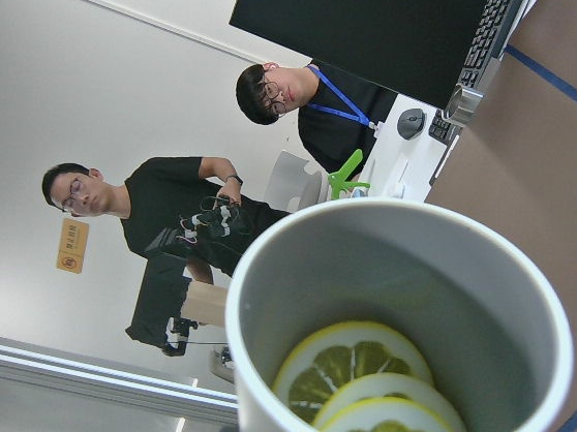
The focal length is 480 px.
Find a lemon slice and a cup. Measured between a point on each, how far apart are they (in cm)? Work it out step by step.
Lemon slice: at (377, 384), depth ≈ 15.9 cm
Cup: at (419, 269), depth ≈ 17.7 cm
Offset across the image ≈ 3.9 cm
Depth offset = 17.7 - 15.9 = 1.8 cm
Total distance = √(offset across the image² + depth offset²) = √(3.9² + 1.8²) = 4.3 cm
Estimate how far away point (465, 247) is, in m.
0.162
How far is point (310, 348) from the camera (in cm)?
17.1
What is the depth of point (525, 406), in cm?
13.1
